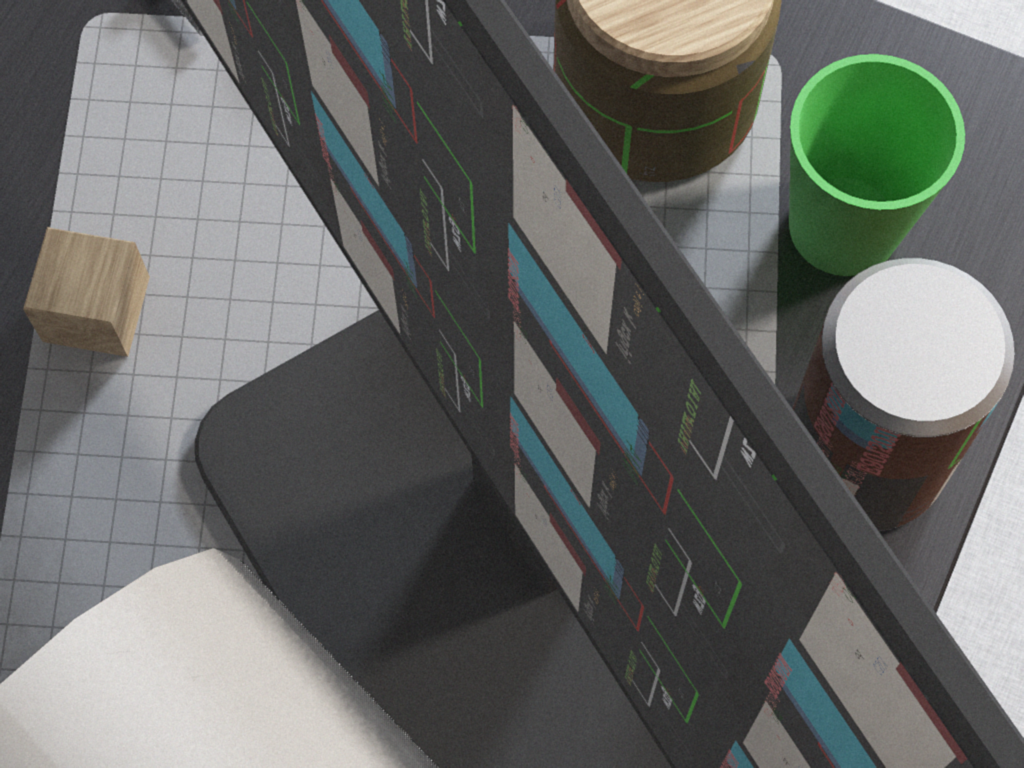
Q1. From the camera, how far is the can at (904, 382)?
A1. 0.693 m

Q2. How far back from the lens is the cube at (87, 291)?
A2. 0.799 m

Q3. depth of the cup at (868, 156)
A3. 0.834 m

Q4. Compare the spot at pixel (531, 498) with the spot at pixel (360, 337): which one is closer to the camera?
A4. the spot at pixel (531, 498)

Q5. How much distance separates the camera from the spot at pixel (620, 735)?
A5. 0.762 m

Q6. What's the camera's distance to the spot at pixel (292, 582)?
A6. 0.784 m

Q7. Range to the spot at pixel (640, 246)?
A7. 0.394 m

